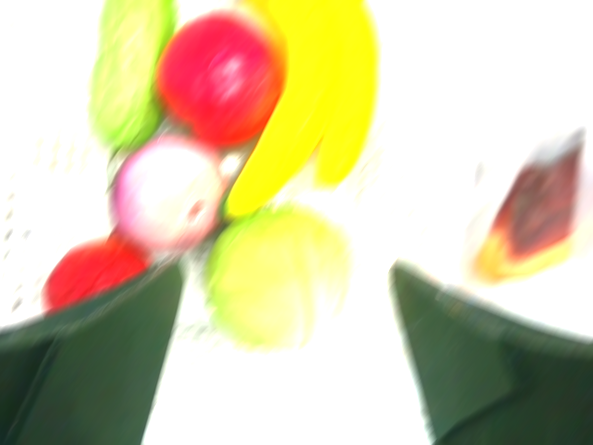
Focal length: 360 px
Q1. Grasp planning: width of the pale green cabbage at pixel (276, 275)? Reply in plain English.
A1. Around 89 mm, I'd say.

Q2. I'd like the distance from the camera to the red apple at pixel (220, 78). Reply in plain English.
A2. Approximately 205 mm.

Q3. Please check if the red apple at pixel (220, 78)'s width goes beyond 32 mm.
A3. Yes.

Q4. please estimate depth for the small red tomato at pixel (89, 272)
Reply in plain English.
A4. 209 mm, roughly.

